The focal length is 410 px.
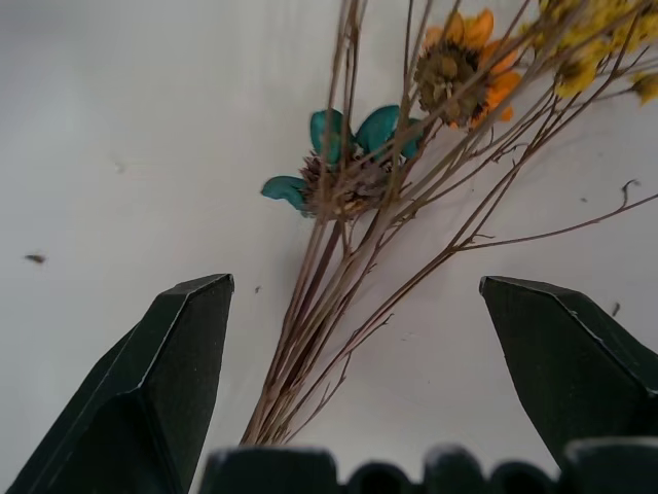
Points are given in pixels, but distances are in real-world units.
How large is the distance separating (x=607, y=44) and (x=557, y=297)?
9.2cm

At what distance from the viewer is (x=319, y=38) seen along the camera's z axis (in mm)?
148

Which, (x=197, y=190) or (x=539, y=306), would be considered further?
(x=197, y=190)

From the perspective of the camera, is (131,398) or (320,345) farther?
(320,345)

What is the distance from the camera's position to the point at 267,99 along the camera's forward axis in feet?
0.481

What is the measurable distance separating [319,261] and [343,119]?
4.8cm

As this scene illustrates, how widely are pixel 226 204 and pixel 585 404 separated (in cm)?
11.6

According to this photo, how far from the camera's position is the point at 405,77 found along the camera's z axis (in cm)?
13.8

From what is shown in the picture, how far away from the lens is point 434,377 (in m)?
0.126

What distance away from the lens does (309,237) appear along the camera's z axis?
0.140 m

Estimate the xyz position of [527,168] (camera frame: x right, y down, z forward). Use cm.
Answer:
(6.8, -2.6, 13.6)

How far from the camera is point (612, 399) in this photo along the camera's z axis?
0.211 feet

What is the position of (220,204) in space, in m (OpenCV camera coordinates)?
(-0.037, -0.015, 0.143)

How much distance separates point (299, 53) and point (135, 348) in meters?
0.122

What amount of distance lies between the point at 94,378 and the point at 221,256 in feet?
0.267

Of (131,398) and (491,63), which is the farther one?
(491,63)

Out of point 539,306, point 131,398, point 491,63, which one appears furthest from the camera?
point 491,63

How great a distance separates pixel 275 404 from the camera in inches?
5.23

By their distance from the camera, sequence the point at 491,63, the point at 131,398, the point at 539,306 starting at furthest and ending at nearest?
the point at 491,63
the point at 539,306
the point at 131,398

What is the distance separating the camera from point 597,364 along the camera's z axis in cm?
6.7

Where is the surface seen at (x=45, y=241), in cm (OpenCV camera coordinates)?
(-10.1, -0.2, 14.5)

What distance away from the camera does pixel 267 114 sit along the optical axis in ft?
0.479

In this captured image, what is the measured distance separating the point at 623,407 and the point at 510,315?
32mm
